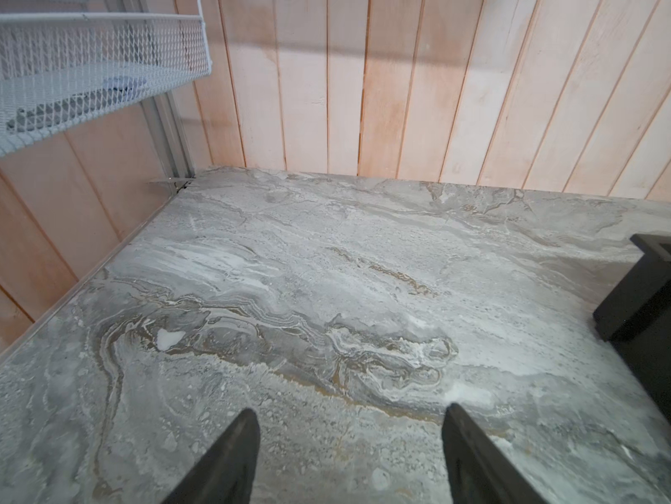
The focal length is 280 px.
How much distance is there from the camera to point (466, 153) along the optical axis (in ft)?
1.450

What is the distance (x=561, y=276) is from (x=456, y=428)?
29.4 centimetres

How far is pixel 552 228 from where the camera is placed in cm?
35.5

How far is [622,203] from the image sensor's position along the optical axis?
1.350ft

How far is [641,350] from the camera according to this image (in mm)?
201

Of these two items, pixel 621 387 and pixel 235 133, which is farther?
pixel 235 133

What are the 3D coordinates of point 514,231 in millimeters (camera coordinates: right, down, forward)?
(228, -24, 348)

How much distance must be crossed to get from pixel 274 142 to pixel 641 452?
498mm

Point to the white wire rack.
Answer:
[65,65]

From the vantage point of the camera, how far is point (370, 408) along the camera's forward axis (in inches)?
7.38

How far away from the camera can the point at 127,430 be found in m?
0.179

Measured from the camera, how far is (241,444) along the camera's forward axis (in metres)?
0.079

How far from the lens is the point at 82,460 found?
0.167 meters

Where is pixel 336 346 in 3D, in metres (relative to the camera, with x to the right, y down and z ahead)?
(0.001, 0.070, 0.223)

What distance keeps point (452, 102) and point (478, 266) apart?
0.244 metres

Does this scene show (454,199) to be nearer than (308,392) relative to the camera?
No

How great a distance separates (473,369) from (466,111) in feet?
1.160

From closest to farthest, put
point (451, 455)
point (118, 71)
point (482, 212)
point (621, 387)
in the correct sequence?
point (451, 455) < point (621, 387) < point (118, 71) < point (482, 212)
